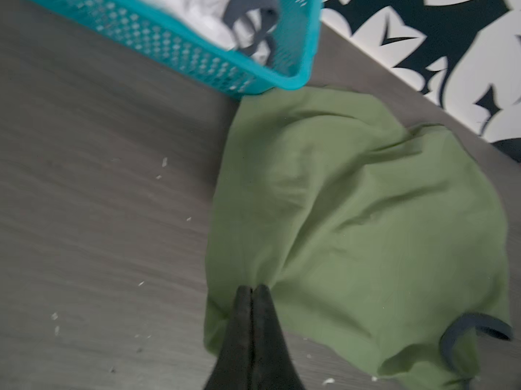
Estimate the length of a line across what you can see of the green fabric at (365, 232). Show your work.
Actual span ≈ 37.3 cm
Opposite edges: (343, 357), (388, 110)
Span in pixels = √((388 − 343)² + (357 − 110)²) = 251 px
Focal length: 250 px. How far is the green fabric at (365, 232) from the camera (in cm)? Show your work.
Depth = focal length × actual span / span in pixels = 250 × 37.3 / 251 = 37.2 cm
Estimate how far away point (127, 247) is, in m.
0.245
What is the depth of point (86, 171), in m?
0.249
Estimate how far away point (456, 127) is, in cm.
58.3
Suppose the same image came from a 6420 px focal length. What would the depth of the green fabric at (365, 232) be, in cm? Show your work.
Depth = focal length × actual span / span in pixels = 6420 × 37.3 / 251 = 954.0 cm
